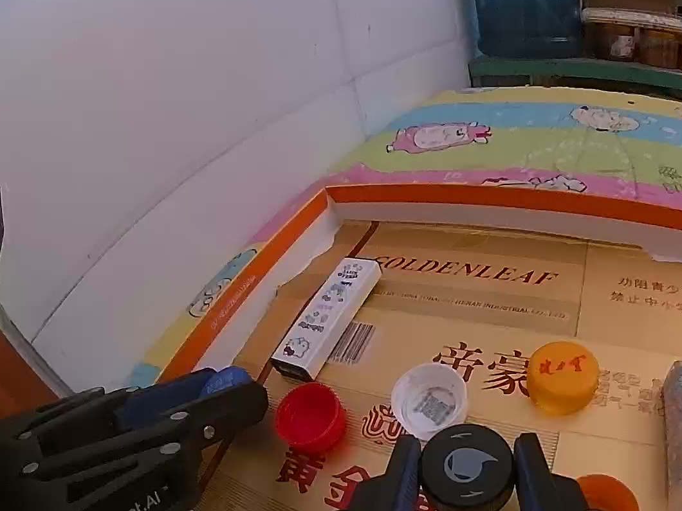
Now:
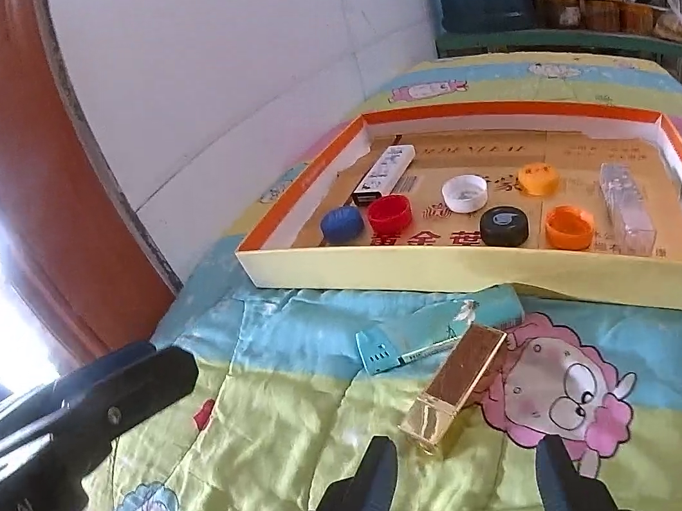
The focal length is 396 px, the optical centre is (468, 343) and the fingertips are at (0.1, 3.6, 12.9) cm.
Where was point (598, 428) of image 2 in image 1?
out of view
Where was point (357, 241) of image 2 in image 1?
[266, 452]
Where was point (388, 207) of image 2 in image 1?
[307, 413]
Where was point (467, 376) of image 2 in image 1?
out of view
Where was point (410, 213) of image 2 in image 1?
[340, 424]
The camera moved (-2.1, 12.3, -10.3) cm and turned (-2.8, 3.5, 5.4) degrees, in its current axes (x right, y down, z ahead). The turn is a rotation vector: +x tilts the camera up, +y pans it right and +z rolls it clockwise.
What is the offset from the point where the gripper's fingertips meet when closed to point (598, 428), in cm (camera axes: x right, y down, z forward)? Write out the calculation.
Match in image 1: out of view, so can't triangulate
Estimated depth ≈ 16.0 cm
Right of the camera ≈ 5.5 cm
Down from the camera ≈ 3.6 cm
Offset = (right, down, depth) − fingertips = (5.5, 3.6, 16.0) − (0.1, 3.6, 12.9) = (5.4, 0.0, 3.1) cm
Between the fingers? no
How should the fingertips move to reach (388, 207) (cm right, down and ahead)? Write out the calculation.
Match in image 1: (307, 413)
Lens distortion: small
Without the rotation = (307, 413) rotated by (2.8, -3.5, -5.4) degrees = (286, 411)
Parallax in y = 411 − 207 = 204 px
Pixels from centre = 411 − 343 = 68 px
Depth = (focal length × move down − pixels from centre × move ahead) / parallax = (396 × 12.3 − 68 × (-10.3)) / 204 = (4870.8 − (-700.4)) / 204 = 5571.2 / 204 = 27.3 cm
Right of the camera ≈ -5.8 cm
Down from the camera ≈ -9.9 cm
Offset = (right, down, depth) − fingertips = (-5.8, -9.9, 27.3) − (0.1, 3.6, 12.9) = (-5.9, -13.5, 14.4) cm
Between the fingers? no
